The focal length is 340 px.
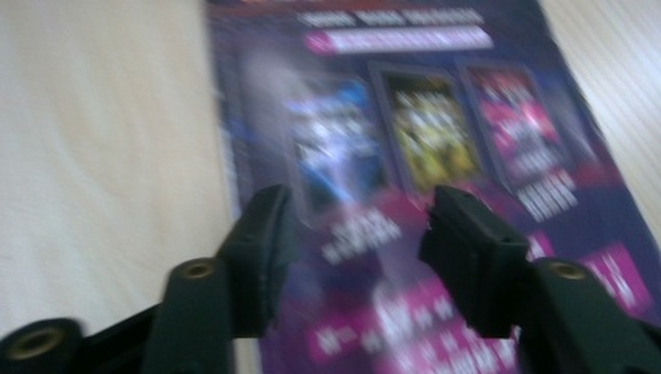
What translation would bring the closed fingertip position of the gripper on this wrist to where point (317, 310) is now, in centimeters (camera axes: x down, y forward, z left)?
(3.8, 1.6, 1.4)

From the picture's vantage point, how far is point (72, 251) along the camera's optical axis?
12.4 cm

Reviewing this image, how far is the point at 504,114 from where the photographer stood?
17.2 cm

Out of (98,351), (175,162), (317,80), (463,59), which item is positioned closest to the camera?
(98,351)

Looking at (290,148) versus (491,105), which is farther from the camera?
(491,105)

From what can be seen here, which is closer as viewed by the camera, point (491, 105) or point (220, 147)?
point (220, 147)

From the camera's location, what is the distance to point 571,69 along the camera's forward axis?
19.6cm

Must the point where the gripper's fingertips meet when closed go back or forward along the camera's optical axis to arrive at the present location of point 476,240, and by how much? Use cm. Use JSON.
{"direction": "back", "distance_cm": 3.7}

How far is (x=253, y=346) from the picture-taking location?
119 mm

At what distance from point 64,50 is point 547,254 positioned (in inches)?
9.16

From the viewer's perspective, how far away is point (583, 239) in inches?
6.27

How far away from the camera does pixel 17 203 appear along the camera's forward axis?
125 mm

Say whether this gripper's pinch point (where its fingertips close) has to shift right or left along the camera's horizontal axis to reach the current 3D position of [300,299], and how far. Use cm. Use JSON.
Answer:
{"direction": "left", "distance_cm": 2.0}

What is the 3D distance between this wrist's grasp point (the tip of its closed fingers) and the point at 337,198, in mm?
31

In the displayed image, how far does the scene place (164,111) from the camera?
14.5 centimetres

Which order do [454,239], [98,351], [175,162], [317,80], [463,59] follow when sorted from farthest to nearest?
1. [463,59]
2. [317,80]
3. [175,162]
4. [454,239]
5. [98,351]

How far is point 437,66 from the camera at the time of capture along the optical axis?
0.17m

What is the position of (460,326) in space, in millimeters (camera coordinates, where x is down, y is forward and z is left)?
(56, 135, -53)

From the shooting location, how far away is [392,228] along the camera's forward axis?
0.467 feet

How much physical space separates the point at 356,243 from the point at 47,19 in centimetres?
16.6

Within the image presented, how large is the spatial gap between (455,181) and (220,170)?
0.10 metres

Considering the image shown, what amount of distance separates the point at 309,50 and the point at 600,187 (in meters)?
0.16

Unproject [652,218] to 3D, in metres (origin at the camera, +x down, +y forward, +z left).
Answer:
(0.016, 0.174, -0.167)

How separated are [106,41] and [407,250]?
0.16 m

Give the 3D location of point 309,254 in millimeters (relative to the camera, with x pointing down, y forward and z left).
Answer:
(25, 128, 7)

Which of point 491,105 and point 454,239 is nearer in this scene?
point 454,239

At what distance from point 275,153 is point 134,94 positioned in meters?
0.07
